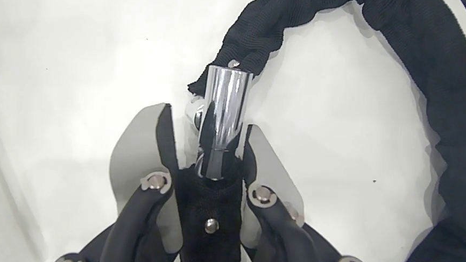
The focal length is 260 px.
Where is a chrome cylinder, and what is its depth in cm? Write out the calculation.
Pixel: (227, 90)
Opposite edges: (212, 179), (231, 67)
Span in the image = √((231 − 212)² + (179 − 67)²) = 114 px
True span ≈ 4.9 cm
Depth = focal length × true span ÷ span in the image = 260 × 4.9 ÷ 114 = 11.2 cm
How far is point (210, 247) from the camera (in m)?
0.112
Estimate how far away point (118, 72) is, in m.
0.154
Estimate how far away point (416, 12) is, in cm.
12.7
